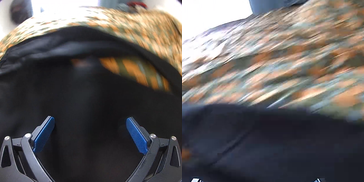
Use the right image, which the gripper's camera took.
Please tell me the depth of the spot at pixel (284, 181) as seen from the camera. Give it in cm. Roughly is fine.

16 centimeters.

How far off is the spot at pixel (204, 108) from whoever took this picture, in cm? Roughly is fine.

31 centimeters.

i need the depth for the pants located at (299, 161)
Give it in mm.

186 millimeters.

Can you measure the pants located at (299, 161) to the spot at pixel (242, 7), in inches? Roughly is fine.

107 inches.

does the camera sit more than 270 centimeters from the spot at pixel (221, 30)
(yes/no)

No.

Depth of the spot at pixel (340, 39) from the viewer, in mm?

541 millimeters.

